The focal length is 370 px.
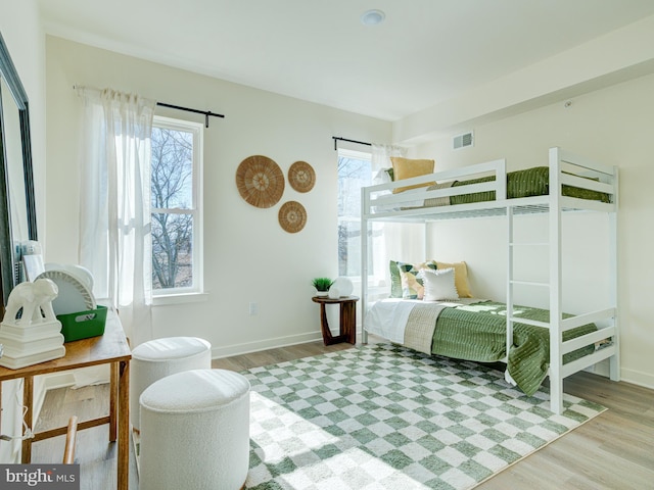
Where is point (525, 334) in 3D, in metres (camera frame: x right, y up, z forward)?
(1.41, -0.63, 2.60)

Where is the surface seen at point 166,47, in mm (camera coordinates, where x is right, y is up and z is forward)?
(-1296, 1592, 2965)

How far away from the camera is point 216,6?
8.02 feet

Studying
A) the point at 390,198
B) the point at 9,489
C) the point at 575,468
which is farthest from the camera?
the point at 390,198

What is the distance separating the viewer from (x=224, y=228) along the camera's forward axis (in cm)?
347

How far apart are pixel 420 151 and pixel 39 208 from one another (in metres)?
3.96

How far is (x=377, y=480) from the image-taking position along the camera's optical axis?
5.42 ft

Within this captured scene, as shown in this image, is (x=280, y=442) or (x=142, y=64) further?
(x=142, y=64)

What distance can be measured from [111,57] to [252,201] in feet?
5.30

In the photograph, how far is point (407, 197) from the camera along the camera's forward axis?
3.54 m

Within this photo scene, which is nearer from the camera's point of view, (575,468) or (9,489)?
(9,489)

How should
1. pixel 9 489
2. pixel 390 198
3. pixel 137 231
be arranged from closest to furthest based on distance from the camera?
1. pixel 9 489
2. pixel 137 231
3. pixel 390 198

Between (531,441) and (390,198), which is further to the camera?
(390,198)

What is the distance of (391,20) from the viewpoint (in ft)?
8.45

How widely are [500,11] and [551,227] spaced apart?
1.47m

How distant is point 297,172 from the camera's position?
3904 millimetres

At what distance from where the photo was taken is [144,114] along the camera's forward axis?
9.87 feet

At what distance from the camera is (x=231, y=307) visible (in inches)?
138

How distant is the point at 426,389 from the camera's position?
267 centimetres

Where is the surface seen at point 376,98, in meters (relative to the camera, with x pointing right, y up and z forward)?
(0.53, 1.58, 3.97)

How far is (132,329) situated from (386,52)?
3.03m

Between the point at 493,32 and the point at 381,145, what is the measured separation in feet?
6.26

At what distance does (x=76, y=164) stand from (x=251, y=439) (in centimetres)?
240
